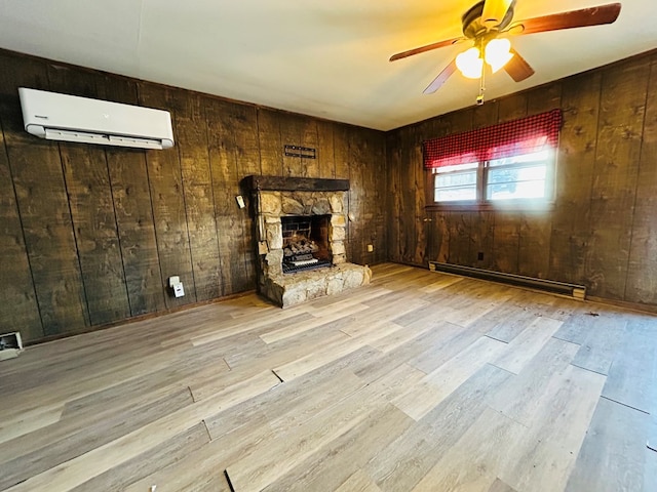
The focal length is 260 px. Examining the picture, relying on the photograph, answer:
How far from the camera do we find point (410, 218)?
453cm

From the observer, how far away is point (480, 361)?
185 centimetres

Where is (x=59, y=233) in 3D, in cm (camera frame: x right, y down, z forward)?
(-241, -11, 233)

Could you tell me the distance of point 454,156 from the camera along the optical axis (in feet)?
12.3

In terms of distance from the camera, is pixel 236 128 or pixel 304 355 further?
pixel 236 128

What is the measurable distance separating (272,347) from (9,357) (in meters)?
2.13

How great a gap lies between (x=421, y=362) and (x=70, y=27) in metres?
3.41

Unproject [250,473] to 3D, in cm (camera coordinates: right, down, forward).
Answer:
(-34, 99, 114)

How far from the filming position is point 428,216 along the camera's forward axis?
13.9 feet

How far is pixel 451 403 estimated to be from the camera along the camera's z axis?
149 cm

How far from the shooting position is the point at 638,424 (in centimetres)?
130

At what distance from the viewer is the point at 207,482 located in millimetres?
1102

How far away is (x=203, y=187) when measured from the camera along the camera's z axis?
3.00m

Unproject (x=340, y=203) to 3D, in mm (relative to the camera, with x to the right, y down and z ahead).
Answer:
(176, -636, 3887)

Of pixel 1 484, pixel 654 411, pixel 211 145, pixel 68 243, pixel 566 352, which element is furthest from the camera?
pixel 211 145

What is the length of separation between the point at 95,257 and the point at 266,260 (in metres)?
1.64

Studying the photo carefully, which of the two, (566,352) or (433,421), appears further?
(566,352)

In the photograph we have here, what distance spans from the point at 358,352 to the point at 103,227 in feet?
8.73

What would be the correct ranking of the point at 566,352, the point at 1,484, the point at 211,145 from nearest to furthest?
the point at 1,484
the point at 566,352
the point at 211,145

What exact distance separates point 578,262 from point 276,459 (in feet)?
11.6

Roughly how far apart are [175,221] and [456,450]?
307 cm

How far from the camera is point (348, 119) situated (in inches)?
155

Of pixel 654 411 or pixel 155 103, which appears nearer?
pixel 654 411
